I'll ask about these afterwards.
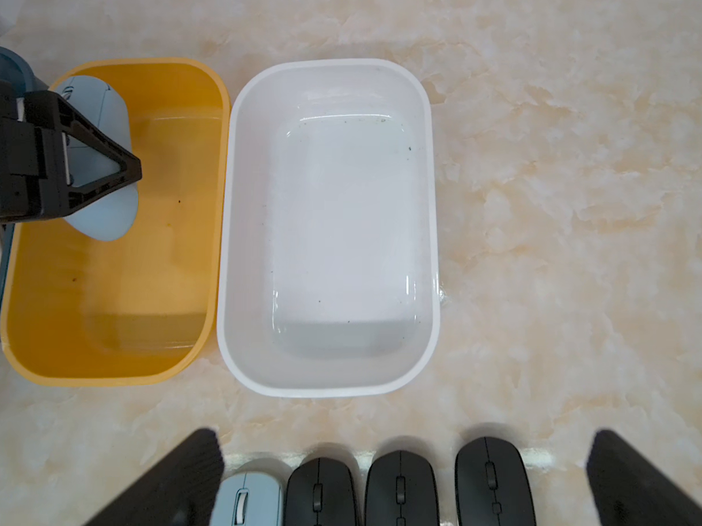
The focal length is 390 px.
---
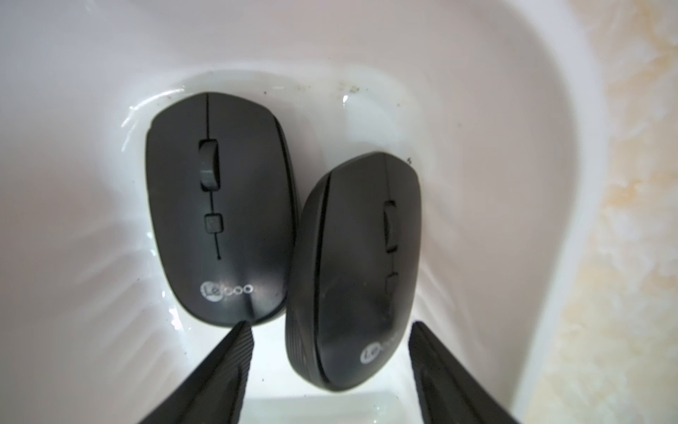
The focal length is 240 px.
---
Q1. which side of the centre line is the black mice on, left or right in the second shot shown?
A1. Left.

